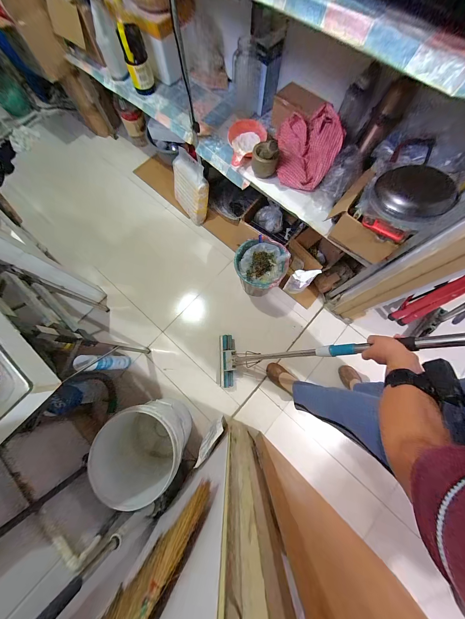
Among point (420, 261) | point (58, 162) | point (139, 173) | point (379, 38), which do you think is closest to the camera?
point (379, 38)

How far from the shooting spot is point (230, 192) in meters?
1.256

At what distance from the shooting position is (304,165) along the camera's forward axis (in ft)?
2.842

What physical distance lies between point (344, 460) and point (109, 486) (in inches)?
39.20

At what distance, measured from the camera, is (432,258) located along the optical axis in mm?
597

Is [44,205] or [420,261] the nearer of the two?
[420,261]

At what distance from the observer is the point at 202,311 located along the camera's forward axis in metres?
1.216

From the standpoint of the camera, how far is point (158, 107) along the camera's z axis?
3.516 feet

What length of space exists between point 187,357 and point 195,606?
888 mm

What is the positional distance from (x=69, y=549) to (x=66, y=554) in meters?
0.013

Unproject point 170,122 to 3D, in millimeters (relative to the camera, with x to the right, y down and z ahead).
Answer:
(-302, -914, 1008)

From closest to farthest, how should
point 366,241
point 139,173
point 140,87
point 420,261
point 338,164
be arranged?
point 420,261
point 366,241
point 338,164
point 140,87
point 139,173

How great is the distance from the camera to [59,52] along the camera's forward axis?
3.604 feet

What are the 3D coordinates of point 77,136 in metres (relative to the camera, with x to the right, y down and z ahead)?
(-1.132, -1.264, 1.508)

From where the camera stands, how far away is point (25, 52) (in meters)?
1.105

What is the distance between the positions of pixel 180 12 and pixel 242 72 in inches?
13.35

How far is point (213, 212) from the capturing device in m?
1.342

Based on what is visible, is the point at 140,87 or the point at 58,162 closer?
the point at 140,87

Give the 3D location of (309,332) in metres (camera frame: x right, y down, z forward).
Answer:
(0.436, 0.128, 1.164)

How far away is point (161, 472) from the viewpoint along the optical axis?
2.862ft

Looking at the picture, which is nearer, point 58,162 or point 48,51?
point 48,51

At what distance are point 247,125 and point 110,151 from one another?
125.1 centimetres

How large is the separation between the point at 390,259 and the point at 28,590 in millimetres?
1320
